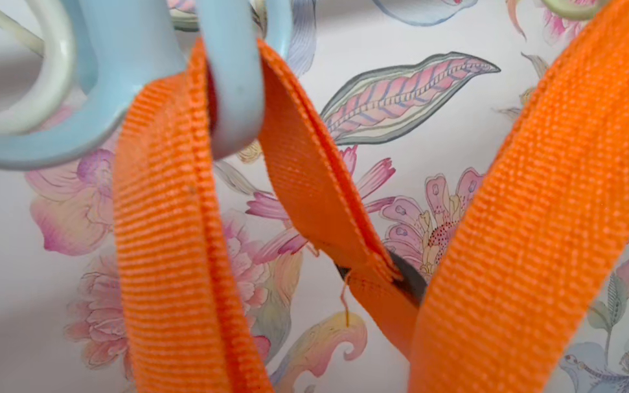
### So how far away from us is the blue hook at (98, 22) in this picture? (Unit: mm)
92

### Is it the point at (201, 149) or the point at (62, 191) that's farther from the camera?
point at (62, 191)

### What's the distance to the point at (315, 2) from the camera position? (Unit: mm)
293

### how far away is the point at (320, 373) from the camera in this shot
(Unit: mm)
359

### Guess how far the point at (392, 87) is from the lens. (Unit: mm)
313

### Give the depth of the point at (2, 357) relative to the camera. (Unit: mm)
315

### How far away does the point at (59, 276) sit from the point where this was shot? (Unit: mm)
309

